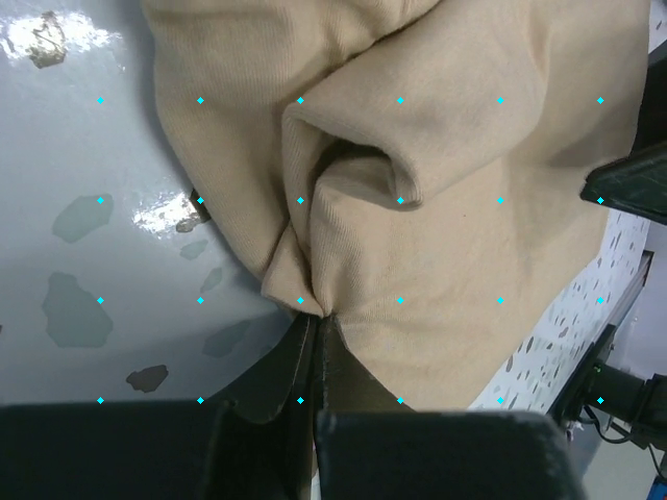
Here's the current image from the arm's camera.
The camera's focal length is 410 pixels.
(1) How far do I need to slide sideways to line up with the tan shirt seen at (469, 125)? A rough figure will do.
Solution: Right: 5 cm.
